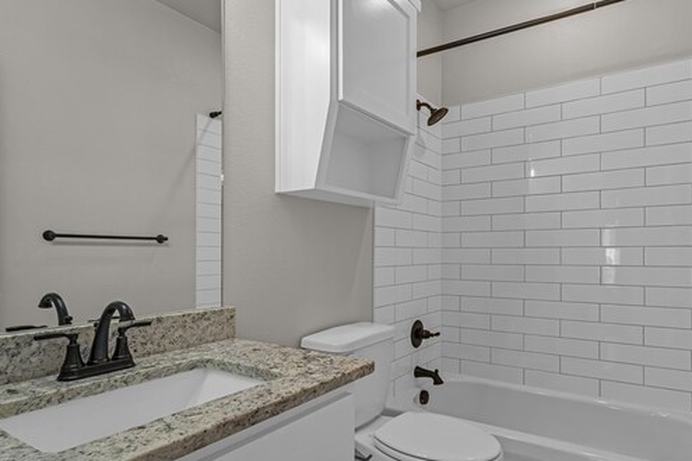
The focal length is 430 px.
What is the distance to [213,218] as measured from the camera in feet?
4.61

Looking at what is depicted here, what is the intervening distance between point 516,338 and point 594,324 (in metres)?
0.43

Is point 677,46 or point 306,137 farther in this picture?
point 677,46

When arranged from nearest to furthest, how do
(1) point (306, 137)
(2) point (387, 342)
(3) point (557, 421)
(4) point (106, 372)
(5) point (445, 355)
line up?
1. (4) point (106, 372)
2. (1) point (306, 137)
3. (2) point (387, 342)
4. (3) point (557, 421)
5. (5) point (445, 355)

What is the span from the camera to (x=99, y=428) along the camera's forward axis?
36.9 inches

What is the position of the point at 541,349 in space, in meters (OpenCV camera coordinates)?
(1.12, 0.69, 2.34)

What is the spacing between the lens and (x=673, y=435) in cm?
187

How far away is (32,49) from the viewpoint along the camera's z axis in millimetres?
1030

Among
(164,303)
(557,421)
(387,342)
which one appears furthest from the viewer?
(557,421)

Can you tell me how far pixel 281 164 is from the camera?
161 cm

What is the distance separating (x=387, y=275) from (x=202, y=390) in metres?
1.28

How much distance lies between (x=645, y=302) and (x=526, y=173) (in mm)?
931

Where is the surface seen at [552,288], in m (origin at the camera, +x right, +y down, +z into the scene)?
(1.18, 0.33, 2.33)

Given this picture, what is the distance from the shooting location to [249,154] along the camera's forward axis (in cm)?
154

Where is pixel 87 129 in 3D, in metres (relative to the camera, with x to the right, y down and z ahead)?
(-0.62, -0.24, 1.11)

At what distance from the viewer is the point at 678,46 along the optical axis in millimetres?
2075

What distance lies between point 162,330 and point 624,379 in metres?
2.19

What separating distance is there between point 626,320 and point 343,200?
161 cm

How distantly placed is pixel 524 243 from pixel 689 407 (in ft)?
3.69

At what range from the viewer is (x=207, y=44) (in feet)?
4.62

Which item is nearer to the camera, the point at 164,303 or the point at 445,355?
the point at 164,303

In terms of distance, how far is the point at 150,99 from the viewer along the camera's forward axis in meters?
1.25

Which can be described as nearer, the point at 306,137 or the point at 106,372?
the point at 106,372
